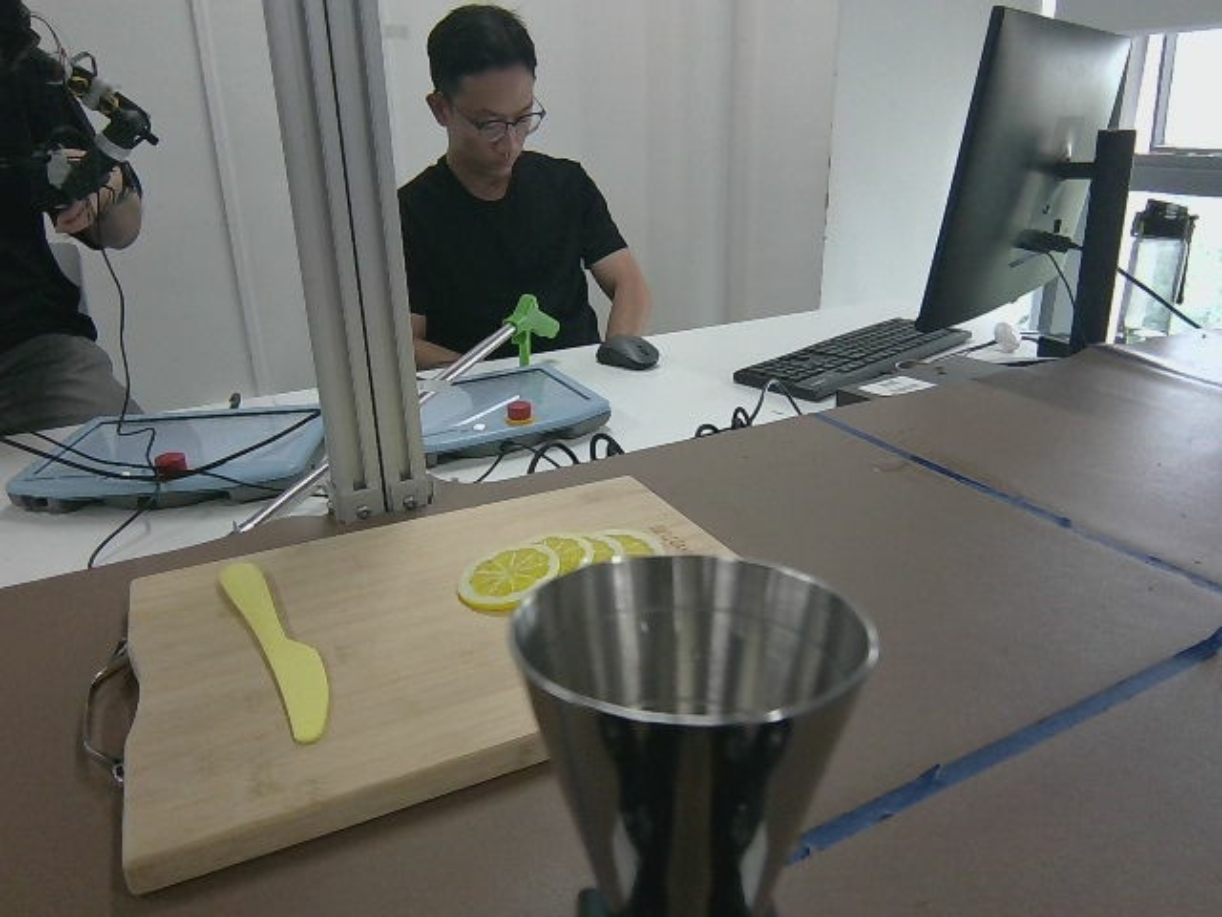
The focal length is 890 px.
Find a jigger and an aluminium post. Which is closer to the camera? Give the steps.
Jigger: pixel (692, 726), depth ≈ 15.9 cm
Aluminium post: pixel (361, 247), depth ≈ 55.5 cm
Depths: 15.9 < 55.5
Closer: jigger
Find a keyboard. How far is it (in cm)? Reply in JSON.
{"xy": [860, 358], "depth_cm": 129.8}
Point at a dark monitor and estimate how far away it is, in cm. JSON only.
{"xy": [1032, 155], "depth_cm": 99.2}
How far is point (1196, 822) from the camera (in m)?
0.35
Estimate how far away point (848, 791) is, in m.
0.37
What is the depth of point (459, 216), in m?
1.68
